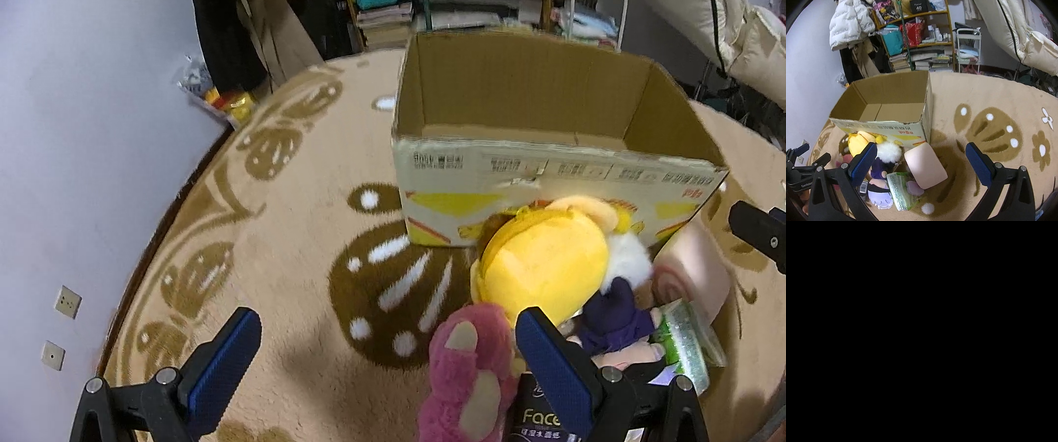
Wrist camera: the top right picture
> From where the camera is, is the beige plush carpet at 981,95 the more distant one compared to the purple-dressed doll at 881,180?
Yes
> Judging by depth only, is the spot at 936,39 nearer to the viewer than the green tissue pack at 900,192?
No
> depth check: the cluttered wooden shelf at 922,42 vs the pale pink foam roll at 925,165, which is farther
The cluttered wooden shelf
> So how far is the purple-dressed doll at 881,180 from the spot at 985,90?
Around 0.393 metres
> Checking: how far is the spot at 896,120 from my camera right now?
Around 0.289 metres
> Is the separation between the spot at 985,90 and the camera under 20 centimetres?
No
